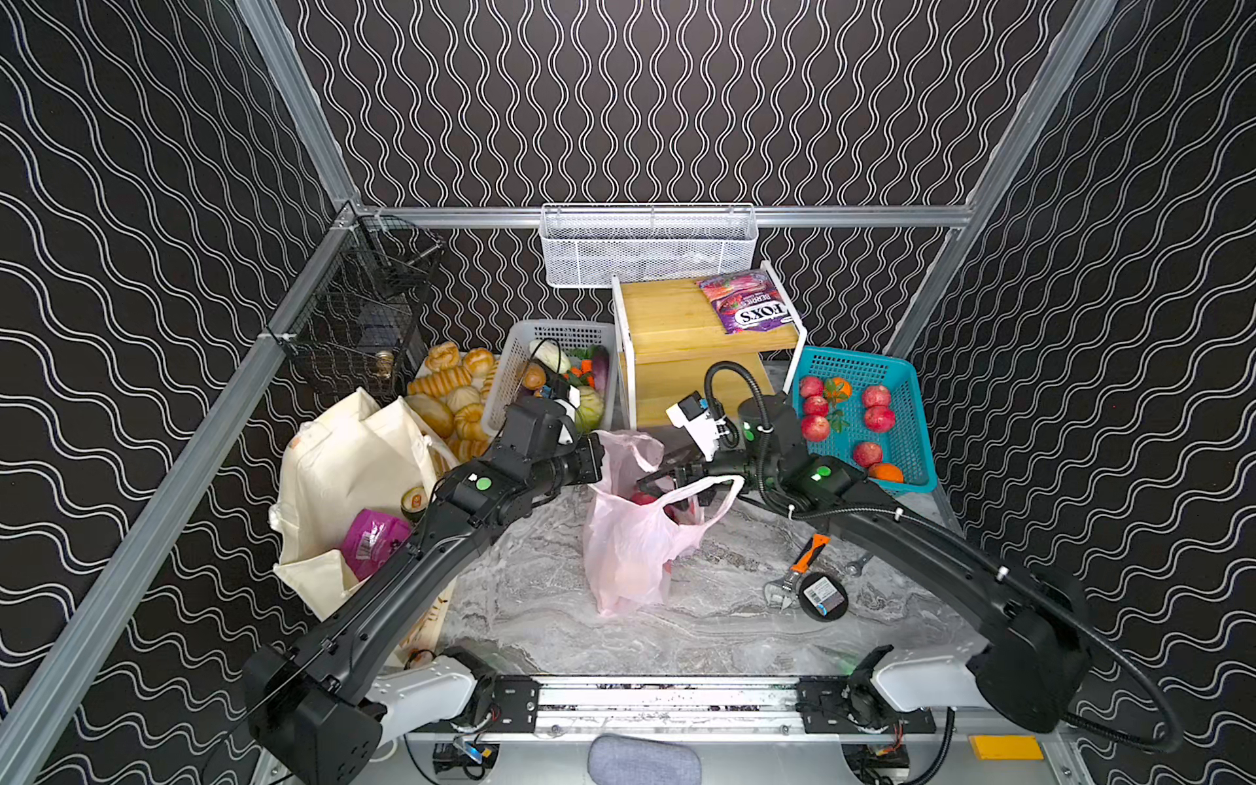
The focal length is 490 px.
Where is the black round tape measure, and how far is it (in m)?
(823, 597), 0.848 m
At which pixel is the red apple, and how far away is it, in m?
(878, 419), 1.058 m
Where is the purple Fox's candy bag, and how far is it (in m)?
(750, 300), 0.819 m
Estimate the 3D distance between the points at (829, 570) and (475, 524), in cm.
68.7
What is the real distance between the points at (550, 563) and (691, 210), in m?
0.74
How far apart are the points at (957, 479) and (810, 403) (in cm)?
32.9
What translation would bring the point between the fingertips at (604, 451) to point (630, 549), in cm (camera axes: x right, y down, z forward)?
4.1, 13.6, -6.1
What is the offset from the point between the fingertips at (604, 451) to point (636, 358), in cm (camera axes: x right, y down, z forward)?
5.0, -14.6, 1.1
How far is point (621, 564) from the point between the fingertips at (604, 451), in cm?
17.1
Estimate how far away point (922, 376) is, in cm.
112.9
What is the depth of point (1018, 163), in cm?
85.4
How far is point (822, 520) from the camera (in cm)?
55.4
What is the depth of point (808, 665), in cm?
80.5
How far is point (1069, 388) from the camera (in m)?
0.73
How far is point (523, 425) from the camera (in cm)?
54.2
